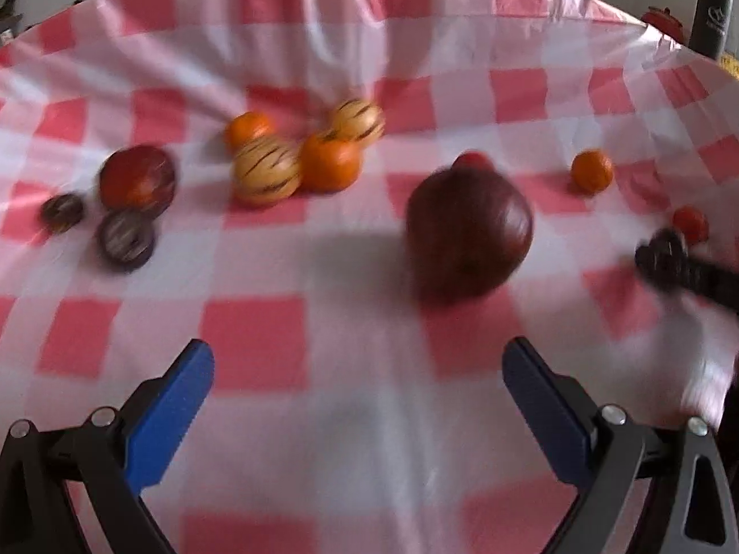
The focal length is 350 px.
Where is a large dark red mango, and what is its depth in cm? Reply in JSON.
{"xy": [469, 232], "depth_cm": 14.4}
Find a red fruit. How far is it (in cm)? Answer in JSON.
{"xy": [136, 178], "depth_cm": 19.1}
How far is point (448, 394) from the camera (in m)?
0.141
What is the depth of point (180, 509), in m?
0.097
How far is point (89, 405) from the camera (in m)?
0.122
